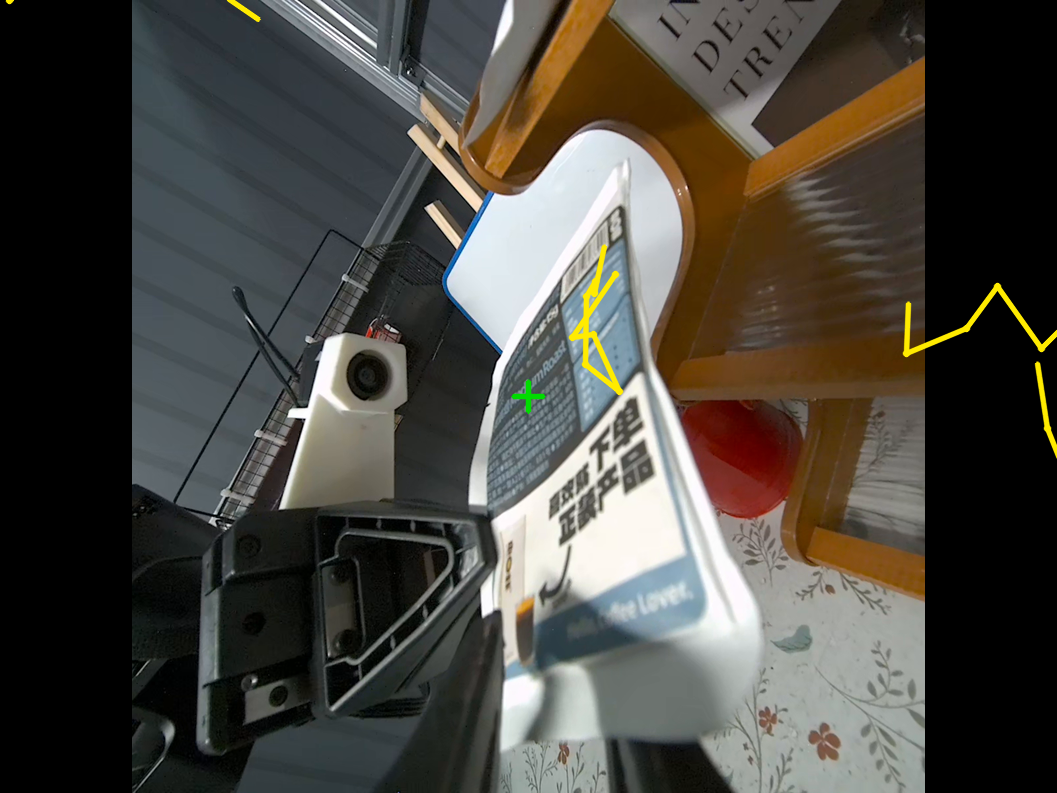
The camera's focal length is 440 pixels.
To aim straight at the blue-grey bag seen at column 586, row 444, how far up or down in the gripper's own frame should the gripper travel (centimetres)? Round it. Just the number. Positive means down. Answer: -4
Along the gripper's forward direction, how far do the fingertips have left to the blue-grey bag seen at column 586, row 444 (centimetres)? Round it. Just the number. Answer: 2
